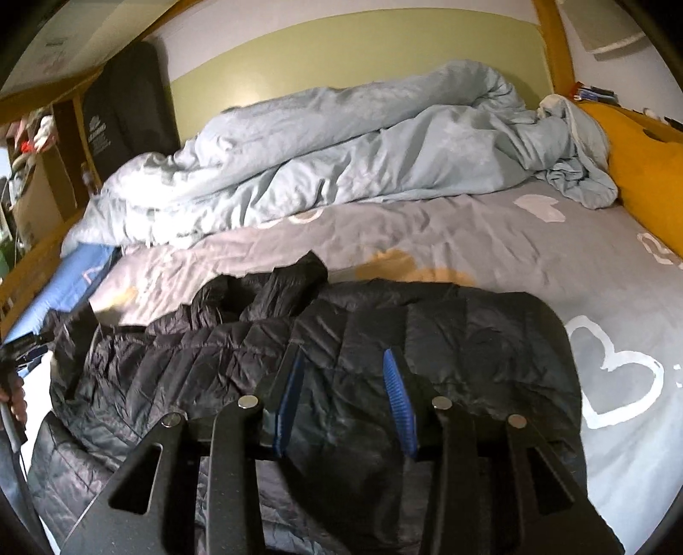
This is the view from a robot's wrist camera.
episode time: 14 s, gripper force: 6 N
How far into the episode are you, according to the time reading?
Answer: I am 14 s into the episode.
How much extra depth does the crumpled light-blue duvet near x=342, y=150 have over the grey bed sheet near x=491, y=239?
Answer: Something like 14.5 centimeters.
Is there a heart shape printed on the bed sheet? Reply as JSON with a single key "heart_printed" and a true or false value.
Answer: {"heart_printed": true}
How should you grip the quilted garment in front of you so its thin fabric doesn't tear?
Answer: Gently, by a thick fold
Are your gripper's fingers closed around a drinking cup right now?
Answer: No, there is no drinking cup between the fingers.
